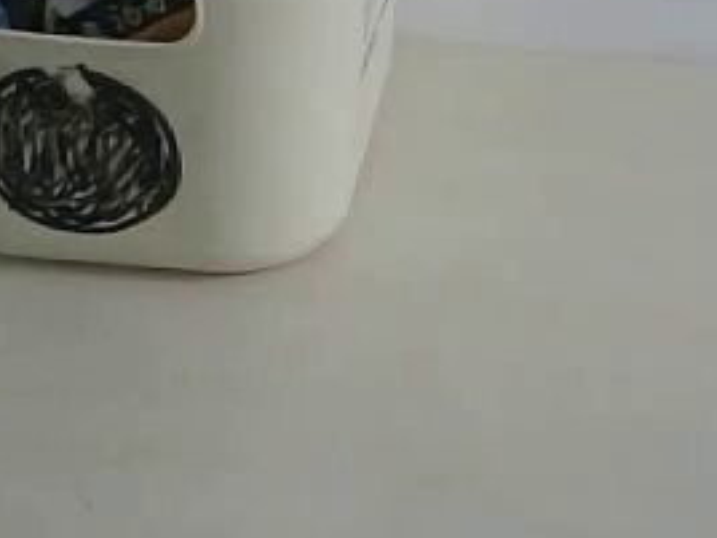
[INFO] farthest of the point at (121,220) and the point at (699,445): The point at (121,220)
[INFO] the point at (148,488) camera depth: 39.5 cm
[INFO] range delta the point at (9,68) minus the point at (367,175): -11.2 cm
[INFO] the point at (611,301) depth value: 47.7 cm
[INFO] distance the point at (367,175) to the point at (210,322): 12.2 cm
